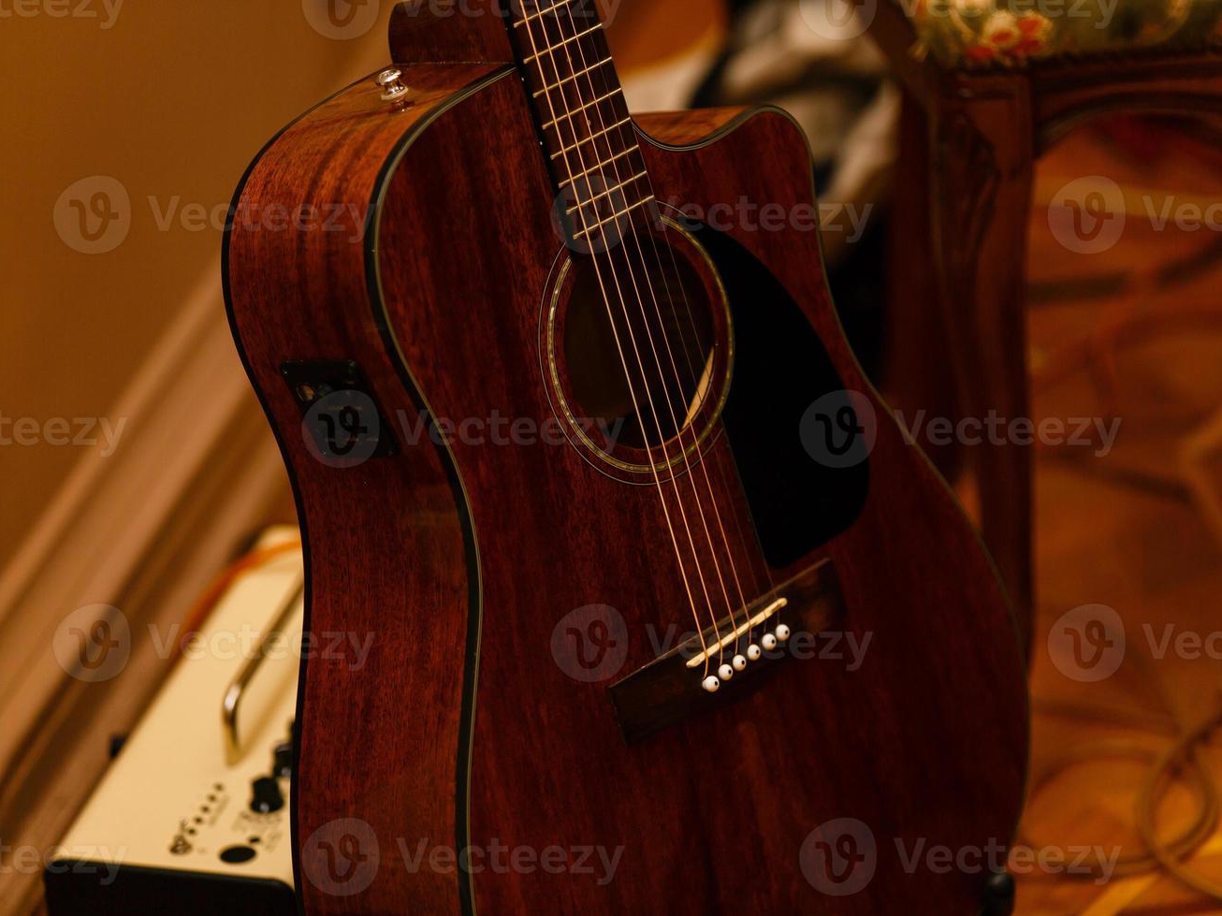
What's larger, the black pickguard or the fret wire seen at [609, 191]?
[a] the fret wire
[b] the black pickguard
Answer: b
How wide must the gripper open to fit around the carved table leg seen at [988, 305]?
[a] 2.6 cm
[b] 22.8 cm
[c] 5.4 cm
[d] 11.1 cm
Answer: c
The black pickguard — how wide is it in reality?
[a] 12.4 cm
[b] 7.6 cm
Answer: b
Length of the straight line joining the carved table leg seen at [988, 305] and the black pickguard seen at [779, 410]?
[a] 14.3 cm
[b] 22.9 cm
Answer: b
